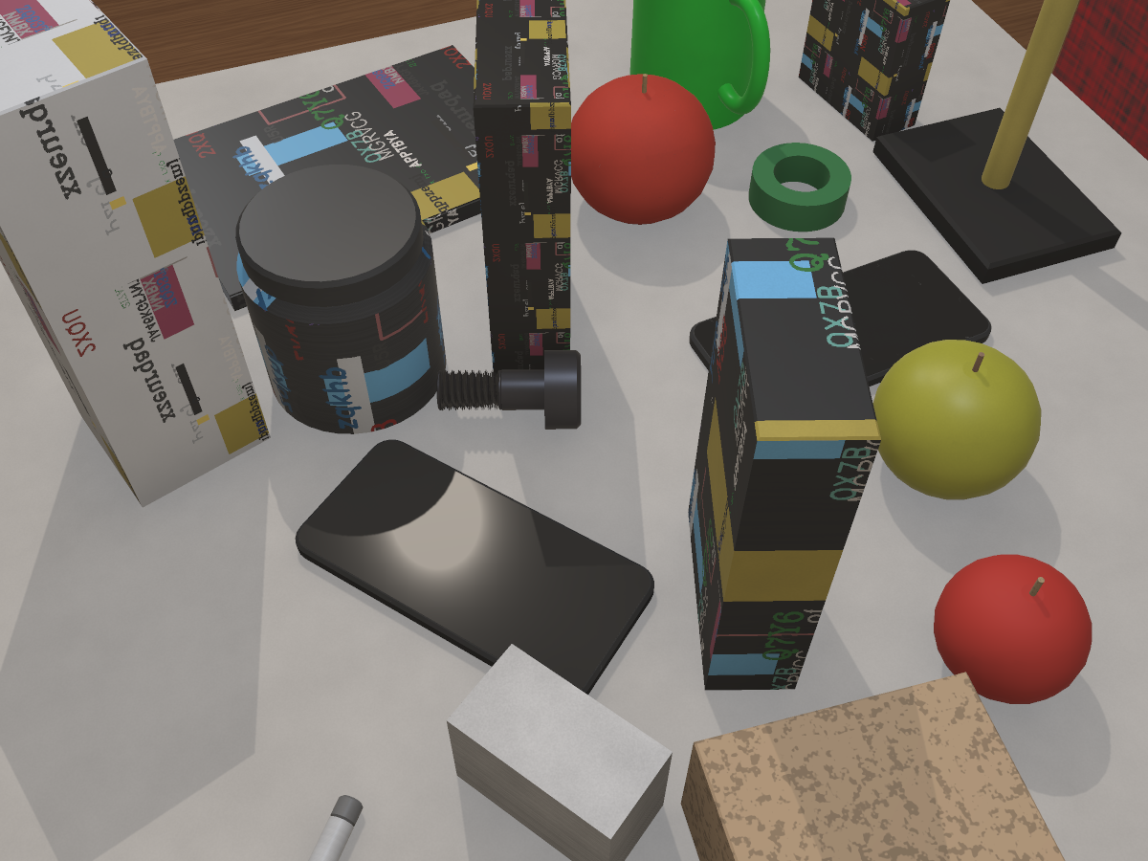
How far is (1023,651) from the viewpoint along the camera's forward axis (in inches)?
17.16

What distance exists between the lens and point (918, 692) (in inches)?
16.22

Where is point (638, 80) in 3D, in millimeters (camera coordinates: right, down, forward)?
(34, -187, 615)

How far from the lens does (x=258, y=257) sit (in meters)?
0.489

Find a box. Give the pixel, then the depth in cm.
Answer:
[524, 176], 47.6 cm

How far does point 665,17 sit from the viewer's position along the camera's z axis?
655mm

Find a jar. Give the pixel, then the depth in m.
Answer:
(342, 297), 0.487 m

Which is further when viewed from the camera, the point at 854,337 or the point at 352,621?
the point at 352,621

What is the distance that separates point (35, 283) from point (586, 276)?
29.2 centimetres

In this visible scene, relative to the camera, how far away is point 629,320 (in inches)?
23.93

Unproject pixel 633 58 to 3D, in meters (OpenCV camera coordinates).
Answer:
(0.036, -0.226, 0.701)

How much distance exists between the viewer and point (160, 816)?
44.3 cm

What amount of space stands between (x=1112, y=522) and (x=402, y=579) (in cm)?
32.4

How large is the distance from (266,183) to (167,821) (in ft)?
1.195

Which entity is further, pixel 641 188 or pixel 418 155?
pixel 418 155

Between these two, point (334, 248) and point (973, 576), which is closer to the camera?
point (973, 576)

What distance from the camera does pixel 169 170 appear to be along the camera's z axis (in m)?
0.427

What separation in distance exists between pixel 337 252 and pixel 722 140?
0.994 feet

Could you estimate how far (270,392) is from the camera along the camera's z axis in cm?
57.6
